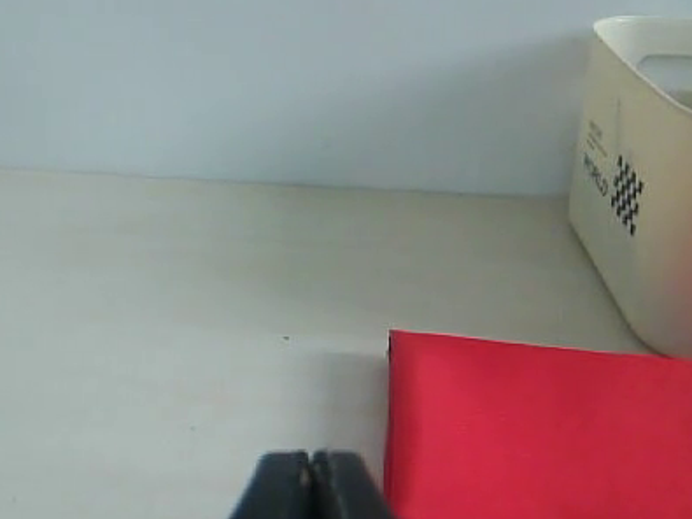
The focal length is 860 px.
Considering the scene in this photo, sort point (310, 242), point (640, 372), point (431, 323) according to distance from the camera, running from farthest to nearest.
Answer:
point (310, 242) → point (431, 323) → point (640, 372)

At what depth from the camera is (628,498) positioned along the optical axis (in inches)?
15.27

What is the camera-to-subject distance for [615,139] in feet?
1.784

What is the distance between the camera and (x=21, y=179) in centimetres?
68.6

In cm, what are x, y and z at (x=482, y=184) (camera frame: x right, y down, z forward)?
(10.9, -6.0, 69.9)

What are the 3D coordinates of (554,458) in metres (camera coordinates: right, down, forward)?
(0.097, 0.093, 0.405)

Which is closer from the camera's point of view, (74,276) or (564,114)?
(74,276)

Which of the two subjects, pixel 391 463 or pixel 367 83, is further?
pixel 367 83

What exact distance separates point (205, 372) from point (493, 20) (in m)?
0.338

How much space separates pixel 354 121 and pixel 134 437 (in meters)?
0.338

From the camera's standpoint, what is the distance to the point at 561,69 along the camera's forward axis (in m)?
0.650

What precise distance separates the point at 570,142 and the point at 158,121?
321 millimetres

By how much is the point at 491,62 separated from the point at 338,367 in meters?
0.287

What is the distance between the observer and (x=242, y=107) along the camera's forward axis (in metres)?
0.670

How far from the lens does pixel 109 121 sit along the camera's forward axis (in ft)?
2.226

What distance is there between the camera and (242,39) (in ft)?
2.110

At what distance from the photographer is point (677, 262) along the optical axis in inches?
18.79

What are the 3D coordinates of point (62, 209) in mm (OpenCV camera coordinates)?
(-214, -38, 644)

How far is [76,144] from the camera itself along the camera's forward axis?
69.0 cm

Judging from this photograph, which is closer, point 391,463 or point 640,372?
point 391,463

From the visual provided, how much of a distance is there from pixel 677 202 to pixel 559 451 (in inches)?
6.02

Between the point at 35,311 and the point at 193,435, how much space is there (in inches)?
6.19

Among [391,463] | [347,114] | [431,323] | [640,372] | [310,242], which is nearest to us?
[391,463]
